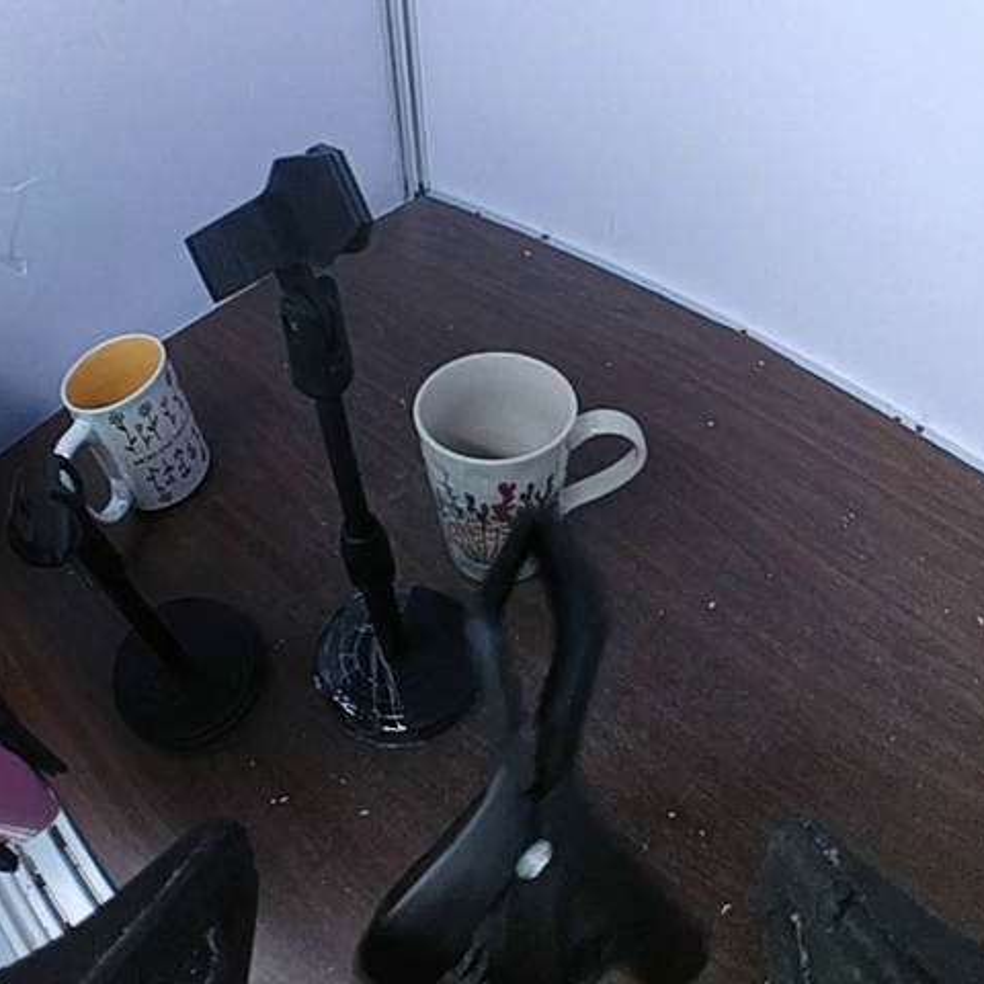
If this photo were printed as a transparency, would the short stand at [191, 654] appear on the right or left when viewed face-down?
Right.
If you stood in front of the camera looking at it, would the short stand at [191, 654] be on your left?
No.
